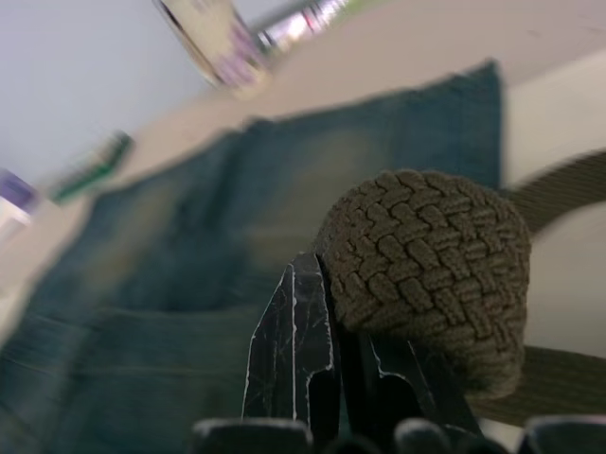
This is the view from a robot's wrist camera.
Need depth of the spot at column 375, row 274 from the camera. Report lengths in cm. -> Somewhere near 6.4 centimeters.
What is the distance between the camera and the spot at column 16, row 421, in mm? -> The depth is 299 millimeters.
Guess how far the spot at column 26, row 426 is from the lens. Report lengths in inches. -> Looks like 11.4 inches.
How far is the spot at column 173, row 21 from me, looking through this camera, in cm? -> 48.2 centimeters or so.
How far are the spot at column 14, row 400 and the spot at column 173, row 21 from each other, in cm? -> About 45.9 centimeters apart.
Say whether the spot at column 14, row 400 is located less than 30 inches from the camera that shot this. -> Yep.
